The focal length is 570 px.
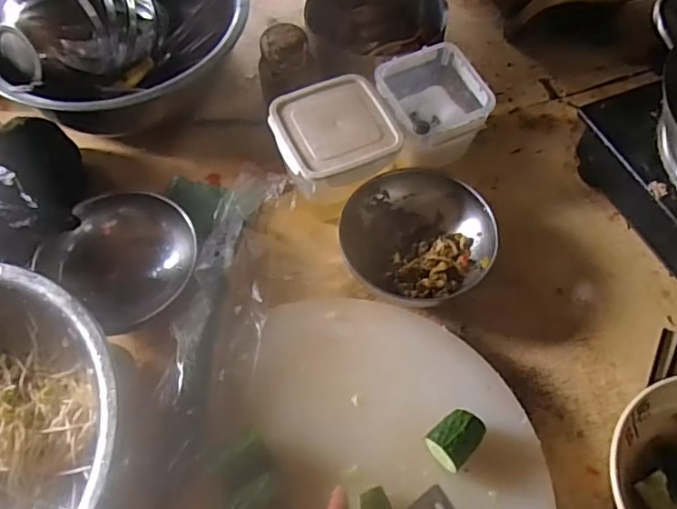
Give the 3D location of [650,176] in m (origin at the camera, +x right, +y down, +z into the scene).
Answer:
(0.344, -0.086, 0.632)

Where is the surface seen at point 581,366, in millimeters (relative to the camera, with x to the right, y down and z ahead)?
(264, 122, 623)

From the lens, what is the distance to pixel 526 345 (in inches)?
25.48

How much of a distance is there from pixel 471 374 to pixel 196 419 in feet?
0.889

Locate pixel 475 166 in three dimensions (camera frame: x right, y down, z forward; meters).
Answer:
(0.187, -0.119, 0.781)

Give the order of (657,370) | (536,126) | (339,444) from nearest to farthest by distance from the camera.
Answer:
(339,444) < (657,370) < (536,126)

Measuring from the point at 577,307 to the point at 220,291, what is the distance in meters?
0.409

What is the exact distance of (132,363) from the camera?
0.632 metres

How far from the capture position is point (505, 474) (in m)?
0.526

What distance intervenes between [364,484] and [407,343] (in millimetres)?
147

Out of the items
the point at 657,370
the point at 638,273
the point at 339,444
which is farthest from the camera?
the point at 638,273

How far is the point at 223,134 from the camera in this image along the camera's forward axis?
81.7 cm

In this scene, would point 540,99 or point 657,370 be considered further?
point 540,99

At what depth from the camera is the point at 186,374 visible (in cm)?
53.1

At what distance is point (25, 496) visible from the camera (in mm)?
547

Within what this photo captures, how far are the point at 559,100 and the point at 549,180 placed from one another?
0.148m

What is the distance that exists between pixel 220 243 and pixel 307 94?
21.0 cm

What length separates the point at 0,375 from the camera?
592 mm

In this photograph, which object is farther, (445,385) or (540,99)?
(540,99)

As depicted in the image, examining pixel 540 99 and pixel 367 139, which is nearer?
pixel 367 139

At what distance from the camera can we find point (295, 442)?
52.9 cm

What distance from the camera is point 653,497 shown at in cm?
51.6

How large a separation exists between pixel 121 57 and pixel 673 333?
2.521 feet
